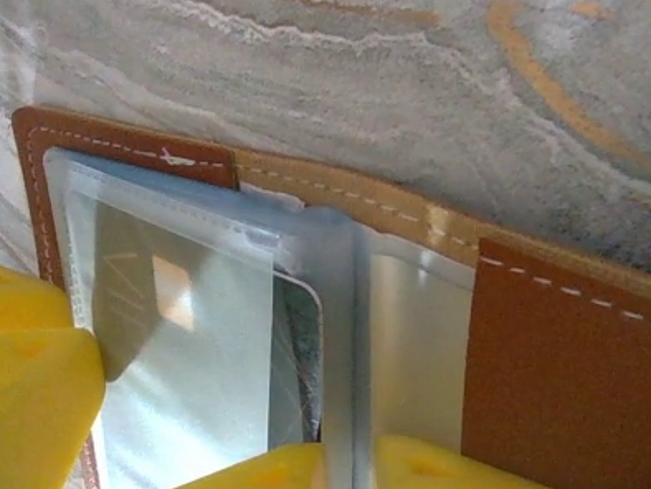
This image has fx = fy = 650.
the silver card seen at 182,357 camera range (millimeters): 101
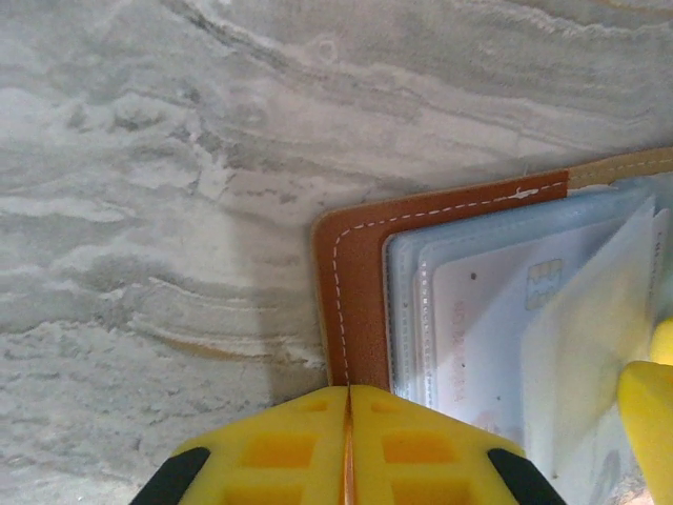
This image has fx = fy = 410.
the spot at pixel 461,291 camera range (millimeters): 85
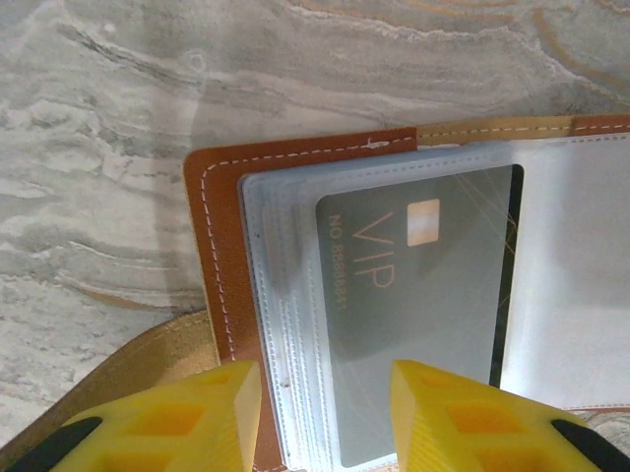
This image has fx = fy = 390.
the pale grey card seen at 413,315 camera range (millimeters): 101
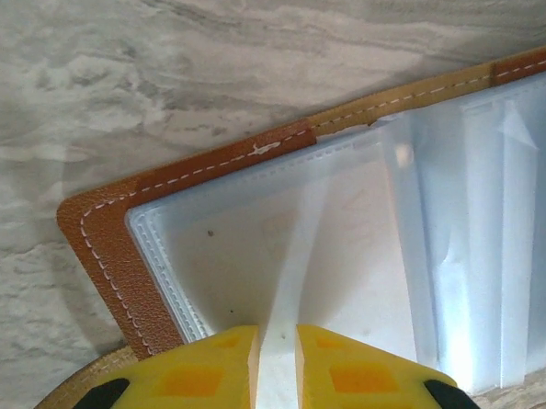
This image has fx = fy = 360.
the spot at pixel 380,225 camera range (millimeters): 90
